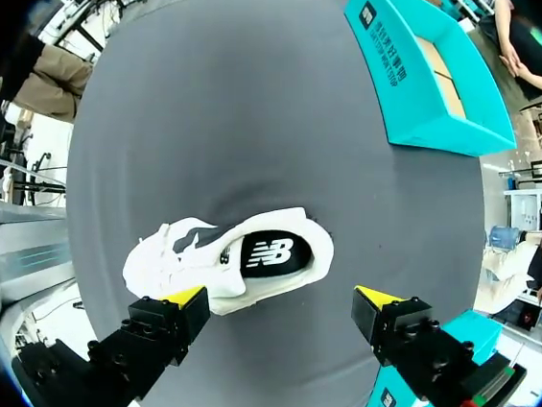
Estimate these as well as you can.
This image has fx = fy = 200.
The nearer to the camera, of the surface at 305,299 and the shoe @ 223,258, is the shoe @ 223,258.
